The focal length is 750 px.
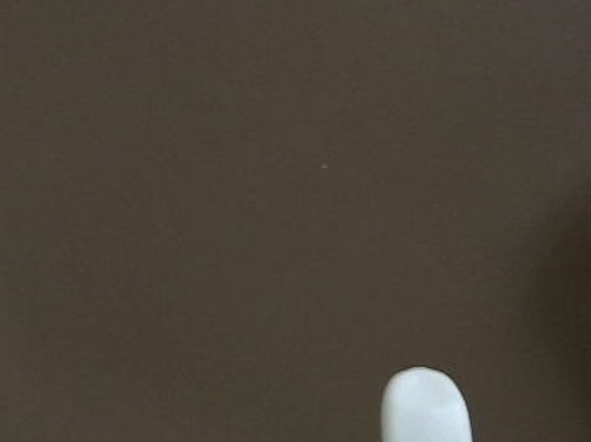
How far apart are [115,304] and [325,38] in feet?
0.350

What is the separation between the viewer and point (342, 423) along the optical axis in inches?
8.80

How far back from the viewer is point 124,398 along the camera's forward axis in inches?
9.66

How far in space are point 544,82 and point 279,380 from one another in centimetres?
11.7

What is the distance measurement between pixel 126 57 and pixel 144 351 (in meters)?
0.093

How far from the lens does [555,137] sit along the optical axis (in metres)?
0.205

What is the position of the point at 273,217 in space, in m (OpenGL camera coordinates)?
(-0.007, 0.001, -0.230)

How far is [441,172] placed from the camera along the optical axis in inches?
8.45

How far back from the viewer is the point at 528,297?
20.7cm

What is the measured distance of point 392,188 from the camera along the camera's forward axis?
0.718 feet

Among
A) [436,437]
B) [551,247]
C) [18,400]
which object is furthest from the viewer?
[18,400]

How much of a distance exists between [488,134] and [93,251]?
0.130m

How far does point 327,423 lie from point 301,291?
40 mm

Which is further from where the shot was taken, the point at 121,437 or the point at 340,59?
the point at 121,437

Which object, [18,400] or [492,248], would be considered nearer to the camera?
[492,248]

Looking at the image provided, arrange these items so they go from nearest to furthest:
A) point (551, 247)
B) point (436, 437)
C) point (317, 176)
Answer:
point (436, 437), point (551, 247), point (317, 176)

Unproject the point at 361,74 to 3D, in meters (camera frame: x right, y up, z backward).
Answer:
(0.020, 0.043, -0.222)

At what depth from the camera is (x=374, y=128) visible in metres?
0.221

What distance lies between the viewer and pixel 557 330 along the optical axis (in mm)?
205

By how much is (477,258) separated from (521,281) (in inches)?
0.55

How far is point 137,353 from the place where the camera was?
244 mm

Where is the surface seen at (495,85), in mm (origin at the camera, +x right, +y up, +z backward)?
(57, 38, -210)
